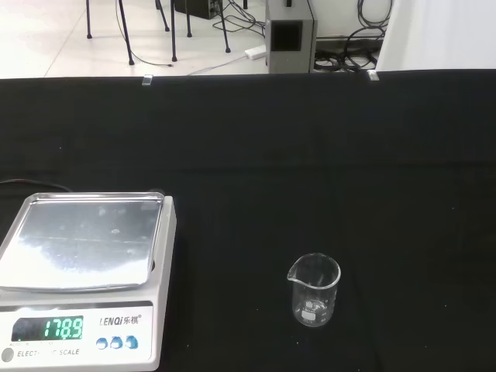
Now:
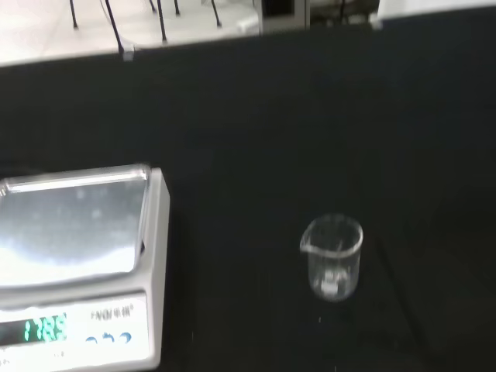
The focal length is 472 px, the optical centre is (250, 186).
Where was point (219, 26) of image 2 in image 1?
[228, 52]
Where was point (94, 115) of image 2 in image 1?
[112, 137]
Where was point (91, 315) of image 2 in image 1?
[105, 320]
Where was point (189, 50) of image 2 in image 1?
[203, 85]
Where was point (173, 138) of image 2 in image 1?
[182, 166]
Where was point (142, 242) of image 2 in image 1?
[153, 261]
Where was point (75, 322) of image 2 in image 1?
[90, 325]
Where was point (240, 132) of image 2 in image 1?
[243, 167]
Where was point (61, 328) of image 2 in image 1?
[77, 329]
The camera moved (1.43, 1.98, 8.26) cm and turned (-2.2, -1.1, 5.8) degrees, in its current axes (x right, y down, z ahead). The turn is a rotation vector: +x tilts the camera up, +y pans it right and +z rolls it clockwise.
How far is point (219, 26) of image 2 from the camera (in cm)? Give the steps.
Match in image 1: (228, 52)
Lens distortion: small
Corrected for the turn = (228, 52) rotated by (2.2, 1.1, -5.8) degrees = (222, 35)
Parallax in y = 35 - 26 = 9 px, too small to triangulate
Estimated depth ≈ 271.8 cm
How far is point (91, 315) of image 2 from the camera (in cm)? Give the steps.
Match in image 1: (105, 320)
Lens distortion: small
Corrected for the turn = (105, 320) rotated by (2.2, 1.1, -5.8) degrees = (129, 313)
Parallax in x = 129 - 91 = 38 px
Pixels from centre = 129 - 250 = -121 px
Depth = (focal length × move right - pixels from centre × move ahead) / parallax = (472 × 1.43 - (-121) × 8.26) / 38 = (674.96 - (-999.46)) / 38 = 1674.42 / 38 = 44.1 cm
